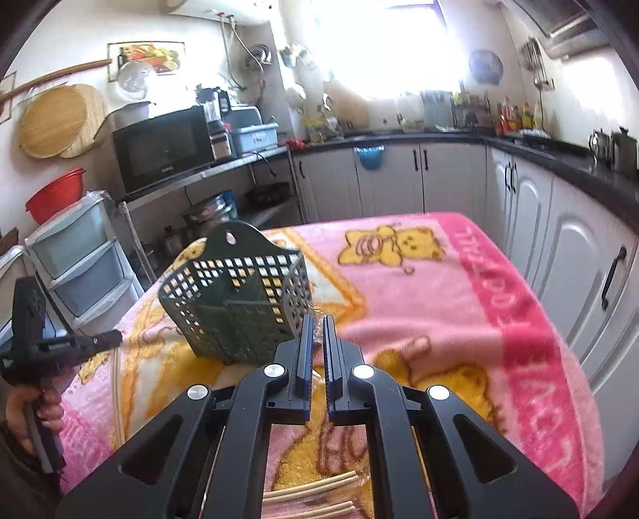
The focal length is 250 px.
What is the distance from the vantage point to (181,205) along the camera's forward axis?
1219mm

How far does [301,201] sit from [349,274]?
4.463 feet

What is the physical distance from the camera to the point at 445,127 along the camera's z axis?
143.6 cm

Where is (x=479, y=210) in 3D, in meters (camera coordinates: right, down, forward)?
(0.987, -0.316, 1.228)

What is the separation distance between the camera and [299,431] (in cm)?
19.4

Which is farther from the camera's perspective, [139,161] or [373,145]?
[373,145]

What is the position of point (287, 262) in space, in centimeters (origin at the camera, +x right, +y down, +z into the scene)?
(-3.2, 0.0, 26.6)

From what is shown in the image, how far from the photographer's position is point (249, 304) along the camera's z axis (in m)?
0.213

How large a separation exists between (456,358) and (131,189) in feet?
3.252

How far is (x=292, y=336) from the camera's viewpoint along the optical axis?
22.2cm

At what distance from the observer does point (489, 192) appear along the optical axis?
1.095 m

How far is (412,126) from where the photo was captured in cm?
142.9

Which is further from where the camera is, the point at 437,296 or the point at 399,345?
the point at 437,296

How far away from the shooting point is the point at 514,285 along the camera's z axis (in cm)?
28.1

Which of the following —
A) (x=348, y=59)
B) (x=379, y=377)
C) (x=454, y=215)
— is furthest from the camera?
(x=348, y=59)

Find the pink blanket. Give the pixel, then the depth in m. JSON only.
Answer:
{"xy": [419, 304], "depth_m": 0.314}

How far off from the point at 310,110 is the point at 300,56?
0.549 meters

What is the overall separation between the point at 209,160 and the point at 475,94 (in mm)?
1827

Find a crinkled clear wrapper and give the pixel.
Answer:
(318,339)
